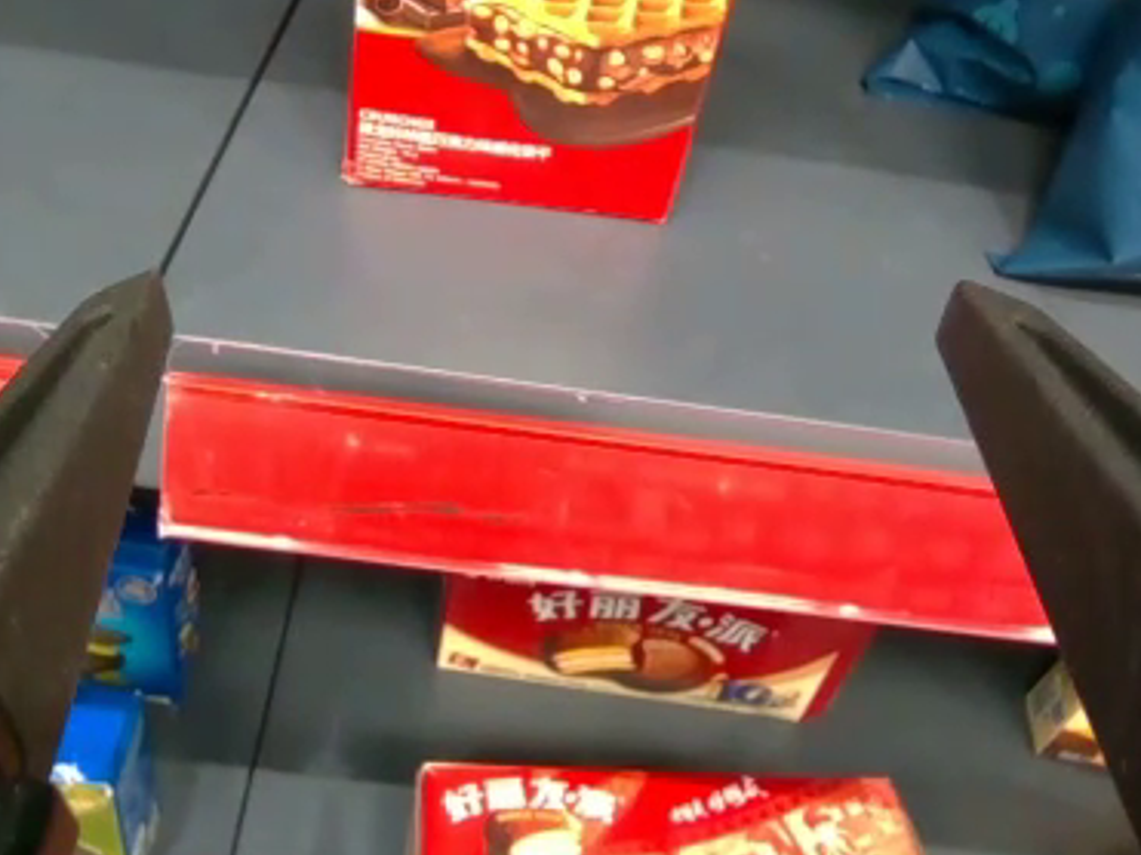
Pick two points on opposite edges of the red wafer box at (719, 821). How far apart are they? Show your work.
Actual size: about 25.9 cm
Endpoints: (417, 817), (909, 825)
Apparent size = sqrt((909 - 417)^2 + (825 - 817)^2) = 492 px
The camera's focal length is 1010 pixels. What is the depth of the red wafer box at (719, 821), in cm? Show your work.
Distance from the camera = focal length * actual size / apparent size = 1010 * 25.9 / 492 = 53.2 cm
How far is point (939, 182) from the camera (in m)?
0.379
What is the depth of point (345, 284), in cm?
27.7
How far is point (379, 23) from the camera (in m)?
0.282
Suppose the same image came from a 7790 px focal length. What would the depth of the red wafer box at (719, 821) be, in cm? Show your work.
Distance from the camera = focal length * actual size / apparent size = 7790 * 25.9 / 492 = 410.1 cm
